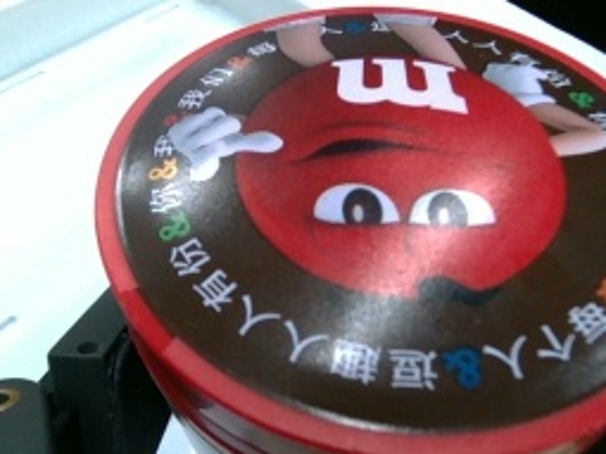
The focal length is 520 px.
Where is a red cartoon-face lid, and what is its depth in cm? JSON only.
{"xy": [405, 196], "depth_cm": 6.0}
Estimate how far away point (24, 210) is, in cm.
25.1
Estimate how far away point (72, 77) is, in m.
0.307
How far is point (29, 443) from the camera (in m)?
0.060
